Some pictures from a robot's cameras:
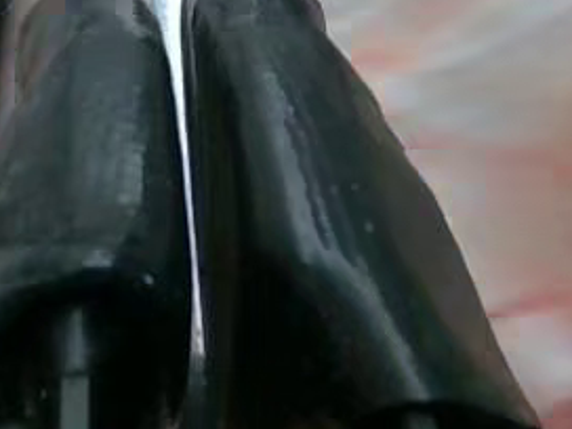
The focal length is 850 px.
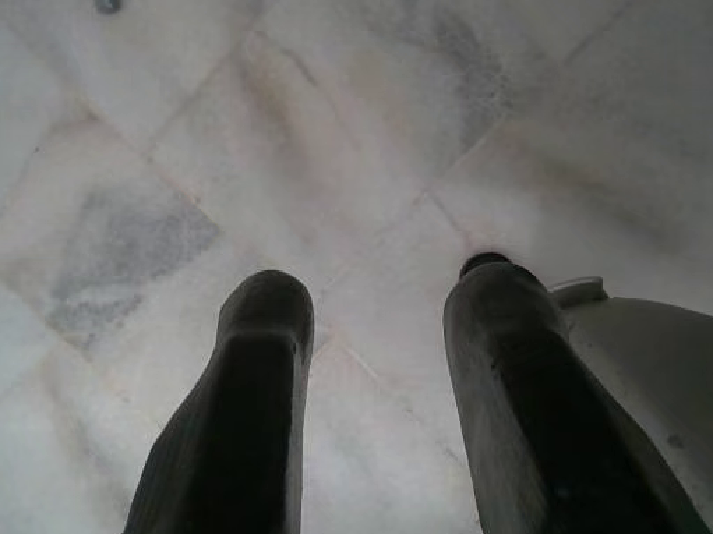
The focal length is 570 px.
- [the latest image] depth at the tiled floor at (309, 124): 60.4 cm.
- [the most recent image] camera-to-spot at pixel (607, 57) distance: 56.5 cm.
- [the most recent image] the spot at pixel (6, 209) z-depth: 65.9 cm.
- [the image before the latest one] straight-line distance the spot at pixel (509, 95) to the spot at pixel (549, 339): 11.0 cm.
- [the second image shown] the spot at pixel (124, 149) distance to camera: 63.2 cm.
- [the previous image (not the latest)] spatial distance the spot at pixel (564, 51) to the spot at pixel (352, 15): 8.5 cm.
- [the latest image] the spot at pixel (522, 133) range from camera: 58.0 cm.
